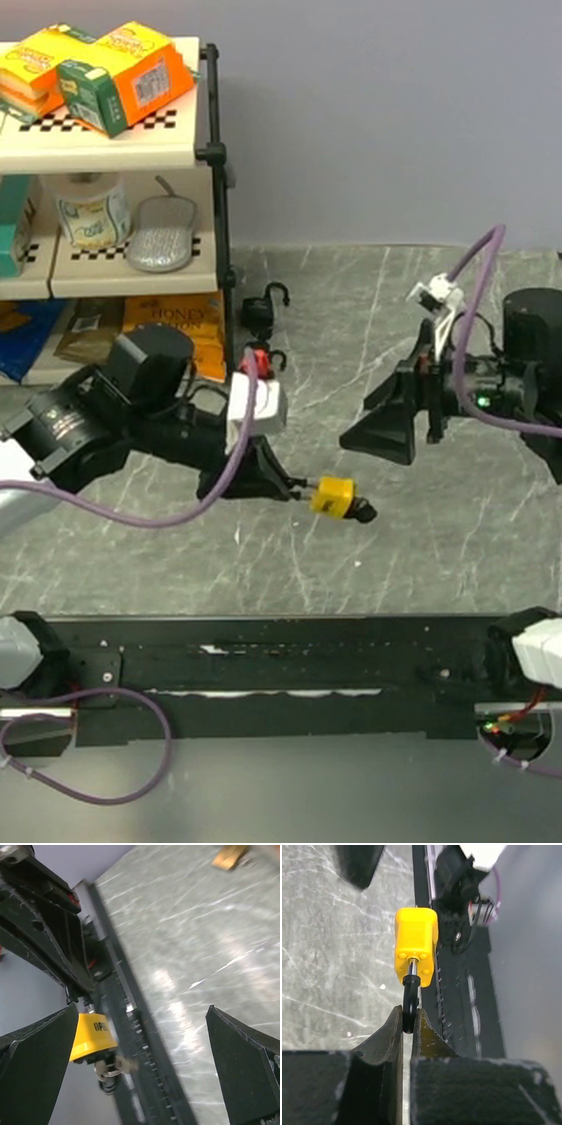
Question: Given the surface at 5,1067 and the surface at 259,1023, return the one farther from the camera.
Options: the surface at 5,1067 | the surface at 259,1023
Answer: the surface at 259,1023

Question: Compute the depth of the surface at 231,1019 in camera coordinates.
Options: 233 mm | 114 mm | 476 mm
Answer: 114 mm

Question: Tell me how far into the scene the surface at 236,904 sits, measured from the camera.
Options: 478 mm | 710 mm
Answer: 478 mm

Question: Which is at a greater distance from the camera, the surface at 121,977 or the surface at 123,880?
Options: the surface at 121,977 | the surface at 123,880
Answer: the surface at 123,880

Question: what is distance of the surface at 24,940 to the camera
Options: 382 mm | 93 mm | 188 mm | 773 mm
Answer: 188 mm

Question: What's the straight distance from the surface at 259,1023 over to the surface at 231,1019?
Options: 162 mm | 658 mm | 80 mm | 326 mm
Answer: 326 mm

